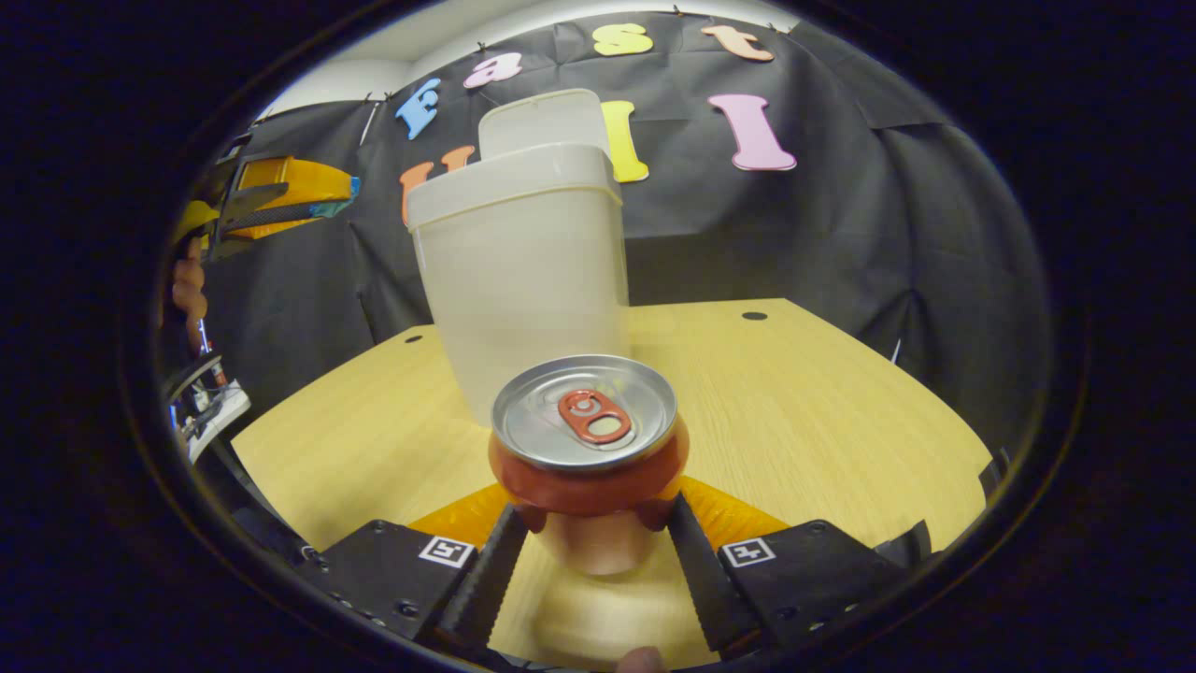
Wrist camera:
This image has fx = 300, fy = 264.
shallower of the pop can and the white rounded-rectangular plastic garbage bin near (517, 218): The pop can
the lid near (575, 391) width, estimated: 5.7 cm
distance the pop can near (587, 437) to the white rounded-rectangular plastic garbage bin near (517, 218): 20.7 cm
